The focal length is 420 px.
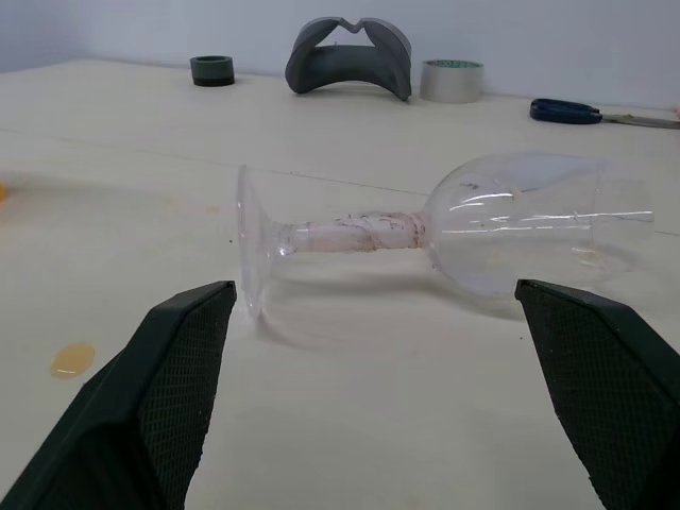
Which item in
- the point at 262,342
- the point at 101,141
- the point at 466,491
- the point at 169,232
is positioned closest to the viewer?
the point at 466,491

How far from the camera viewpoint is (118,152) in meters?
0.389

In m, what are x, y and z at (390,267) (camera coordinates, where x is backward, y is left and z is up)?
(-0.221, -0.029, -0.006)

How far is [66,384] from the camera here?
165 millimetres

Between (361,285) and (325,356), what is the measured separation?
0.158 feet

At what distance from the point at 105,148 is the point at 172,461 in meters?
0.411

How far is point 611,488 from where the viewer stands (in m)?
0.068

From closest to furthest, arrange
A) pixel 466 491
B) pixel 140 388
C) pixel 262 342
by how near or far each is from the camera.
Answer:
pixel 140 388, pixel 466 491, pixel 262 342

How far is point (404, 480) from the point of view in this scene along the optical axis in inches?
4.94

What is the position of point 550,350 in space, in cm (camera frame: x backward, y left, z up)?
(-8.8, -4.6, -2.0)

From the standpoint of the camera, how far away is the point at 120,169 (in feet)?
1.170

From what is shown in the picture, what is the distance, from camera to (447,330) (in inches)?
7.32

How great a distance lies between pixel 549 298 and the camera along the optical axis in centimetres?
9.0

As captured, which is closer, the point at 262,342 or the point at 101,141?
the point at 262,342

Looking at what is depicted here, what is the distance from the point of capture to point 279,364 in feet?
0.563

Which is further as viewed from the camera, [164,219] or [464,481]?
[164,219]

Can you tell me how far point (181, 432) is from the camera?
6.9 cm

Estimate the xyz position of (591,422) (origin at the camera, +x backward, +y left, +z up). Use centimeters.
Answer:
(-7.4, -4.6, -3.0)

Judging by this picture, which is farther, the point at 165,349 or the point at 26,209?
the point at 26,209

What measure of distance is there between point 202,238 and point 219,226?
16 millimetres

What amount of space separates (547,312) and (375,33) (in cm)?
50.3

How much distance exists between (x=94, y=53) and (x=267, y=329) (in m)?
0.844
